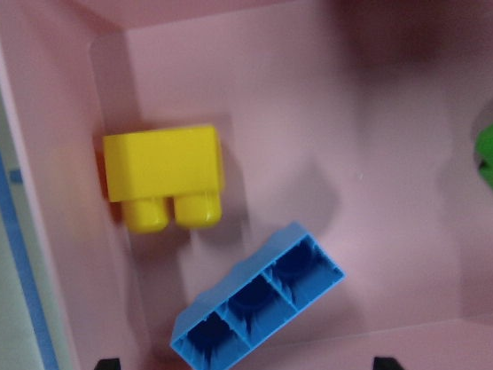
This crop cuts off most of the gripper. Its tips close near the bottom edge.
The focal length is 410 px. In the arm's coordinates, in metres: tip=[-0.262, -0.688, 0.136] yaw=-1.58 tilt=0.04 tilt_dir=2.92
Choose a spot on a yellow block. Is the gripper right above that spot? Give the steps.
Yellow block: pixel (154, 166)
Going straight down, the gripper lands at: (236, 273)
Error right in the picture ~ -0.051 m
Error up in the picture ~ 0.074 m
Picture right, in the arm's axes = (cos(yaw), sin(yaw)) = (cos(-1.58), sin(-1.58)) = (-0.009, -1.000)
Picture up, in the arm's axes = (-sin(yaw), cos(yaw)) = (1.000, -0.009)
Move = error right * picture right + error up * picture up = -0.051 * (-0.009, -1.000) + 0.074 * (1.000, -0.009) = (0.074, 0.050) m
Target = tip + move = (-0.262, -0.688) + (0.074, 0.050) = (-0.188, -0.638) m
Length of the move = sqrt(0.074**2 + 0.050**2) = 0.089 m
Lined up (within 0.02 m)? 0.089 >= 0.02, so no
